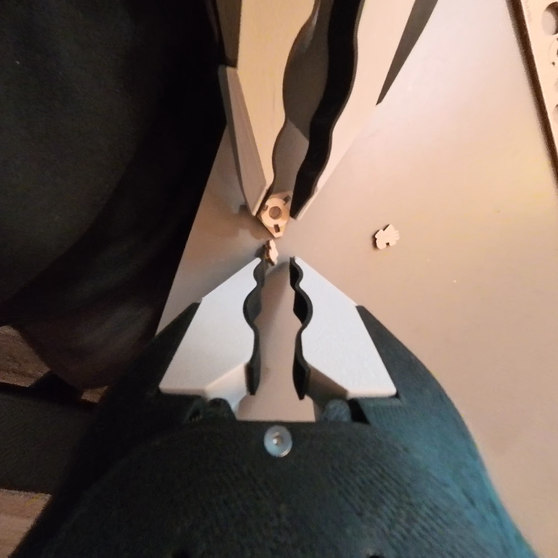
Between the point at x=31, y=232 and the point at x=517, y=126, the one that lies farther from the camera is the point at x=517, y=126.
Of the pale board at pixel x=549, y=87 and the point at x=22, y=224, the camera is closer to the point at x=22, y=224.
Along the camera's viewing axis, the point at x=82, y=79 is 9.5 centimetres out.
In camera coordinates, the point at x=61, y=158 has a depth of 9.7 centimetres.
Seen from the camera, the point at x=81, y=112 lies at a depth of 9.8 centimetres.
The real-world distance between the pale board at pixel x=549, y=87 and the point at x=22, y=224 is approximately 30.6 centimetres.
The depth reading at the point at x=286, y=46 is 8.1 centimetres.
